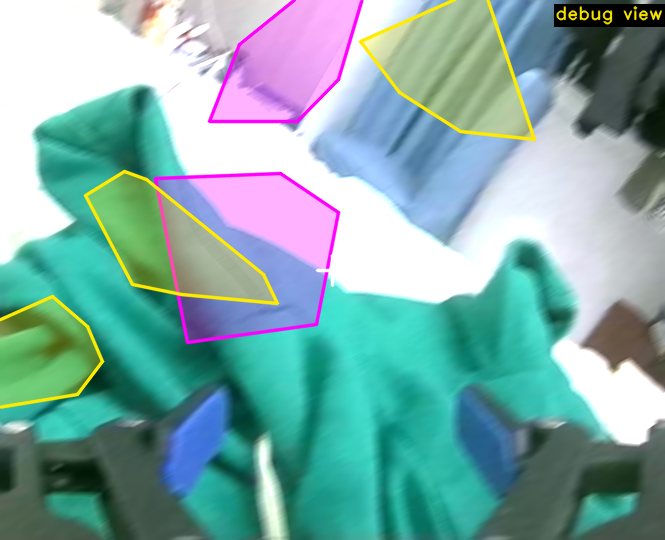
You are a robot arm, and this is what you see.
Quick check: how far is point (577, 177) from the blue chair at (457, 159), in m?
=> approx 0.89 m
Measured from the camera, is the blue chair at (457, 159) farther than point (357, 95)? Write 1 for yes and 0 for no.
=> 0
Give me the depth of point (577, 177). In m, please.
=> 1.93 m or so.
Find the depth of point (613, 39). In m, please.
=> I'd say 1.40 m.
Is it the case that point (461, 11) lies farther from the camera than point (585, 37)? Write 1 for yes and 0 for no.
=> 1
